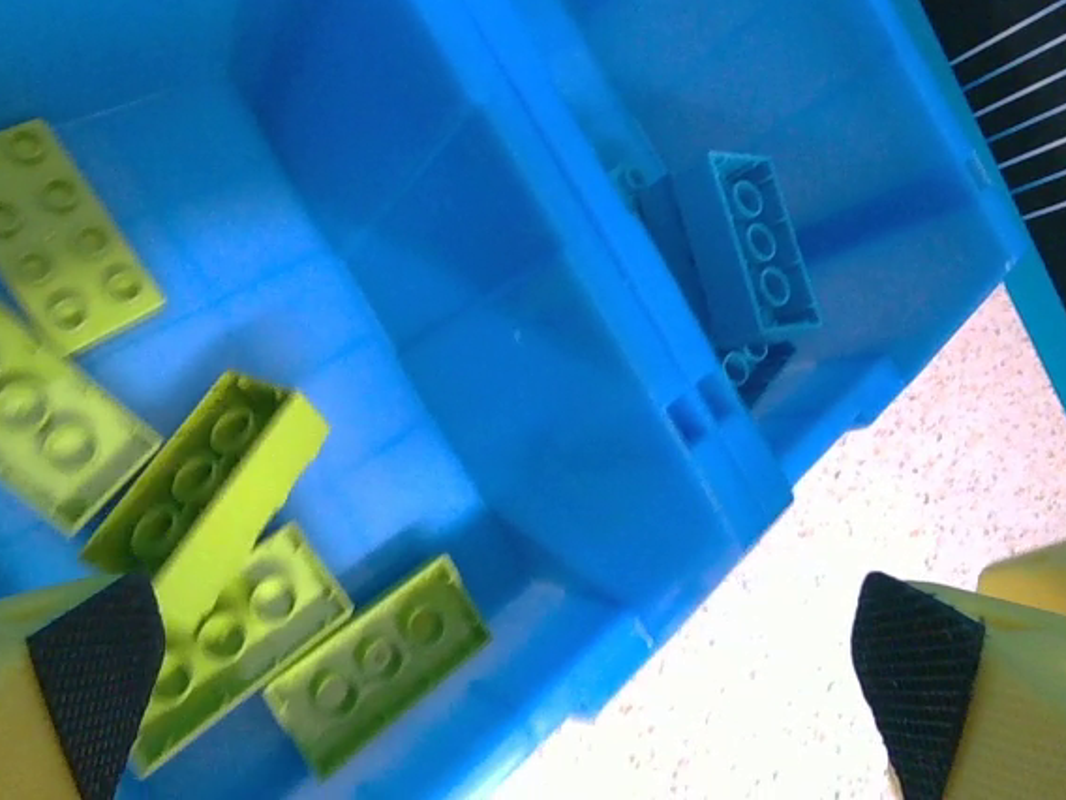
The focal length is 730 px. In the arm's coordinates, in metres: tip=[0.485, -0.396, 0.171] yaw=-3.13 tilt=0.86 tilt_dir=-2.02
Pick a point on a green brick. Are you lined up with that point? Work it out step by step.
Green brick: at (282, 603)
Spot straight below the gripper: (292, 581)
Error right in the picture ≈ -0.002 m
Error up in the picture ≈ -0.006 m
Picture right, in the arm's axes = (cos(yaw), sin(yaw)) = (cos(-3.13), sin(-3.13)) = (-1.000, -0.012)
Picture up, in the arm's axes = (-sin(yaw), cos(yaw)) = (0.012, -1.000)
Move = error right × picture right + error up × picture up = -0.002 × (-1.000, -0.012) + (-0.006) × (0.012, -1.000) = (0.002, 0.006) m
Goal = tip + move = (0.485, -0.396) + (0.002, 0.006) = (0.487, -0.390) m
Length of the move = √(0.002² + 0.006²) = 0.006 m
Lined up (within 0.02 m)? 0.006 < 0.02, so yes
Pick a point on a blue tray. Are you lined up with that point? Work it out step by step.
Blue tray: at (353, 115)
Spot straight below the gripper: (292, 581)
Error right in the picture ≈ -0.005 m, after correcting for the viewing angle (in raw pixels, the point is right of the landing spot)
Error up in the picture ≈ 0.121 m
Picture right, in the arm's axes = (cos(yaw), sin(yaw)) = (cos(-3.13), sin(-3.13)) = (-1.000, -0.012)
Picture up, in the arm's axes = (-sin(yaw), cos(yaw)) = (0.012, -1.000)
Move = error right × picture right + error up × picture up = -0.005 × (-1.000, -0.012) + 0.121 × (0.012, -1.000) = (0.006, -0.121) m
Goal = tip + move = (0.485, -0.396) + (0.006, -0.121) = (0.491, -0.517) m
Length of the move = √(0.006² + (-0.121)²) = 0.121 m
Lined up (within 0.02 m)? 0.121 ≥ 0.02, so no
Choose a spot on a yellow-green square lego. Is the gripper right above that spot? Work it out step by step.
Yellow-green square lego: at (340, 695)
Spot straight below the gripper: (292, 581)
Error right in the picture ≈ 0.017 m
Error up in the picture ≈ -0.031 m
Picture right, in the arm's axes = (cos(yaw), sin(yaw)) = (cos(-3.13), sin(-3.13)) = (-1.000, -0.012)
Picture up, in the arm's axes = (-sin(yaw), cos(yaw)) = (0.012, -1.000)
Move = error right × picture right + error up × picture up = 0.017 × (-1.000, -0.012) + (-0.031) × (0.012, -1.000) = (-0.017, 0.031) m
Goal = tip + move = (0.485, -0.396) + (-0.017, 0.031) = (0.468, -0.365) m
Length of the move = √((-0.017)² + 0.031²) = 0.035 m
Lined up (within 0.02 m)? 0.035 ≥ 0.02, so no
